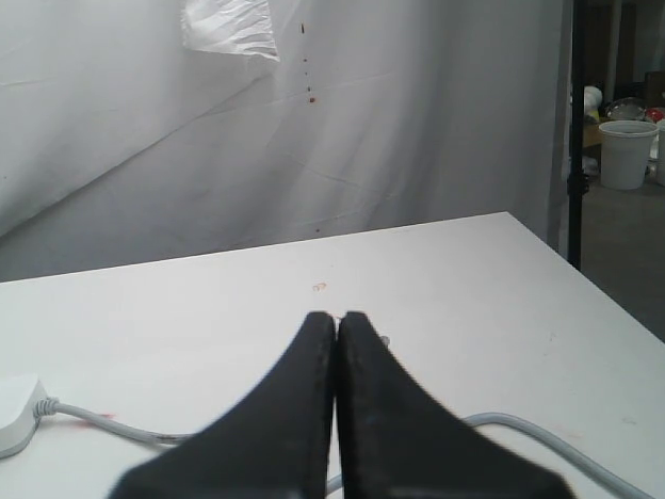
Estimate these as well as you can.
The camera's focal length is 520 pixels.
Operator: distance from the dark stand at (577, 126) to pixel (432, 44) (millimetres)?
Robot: 285 mm
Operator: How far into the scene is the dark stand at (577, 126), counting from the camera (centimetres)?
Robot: 89 cm
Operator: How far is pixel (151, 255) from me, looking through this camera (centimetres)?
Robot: 92 cm
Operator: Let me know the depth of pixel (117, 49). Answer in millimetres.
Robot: 780 mm
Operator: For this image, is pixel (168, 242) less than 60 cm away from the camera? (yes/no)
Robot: No
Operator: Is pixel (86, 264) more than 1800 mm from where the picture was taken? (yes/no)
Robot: No
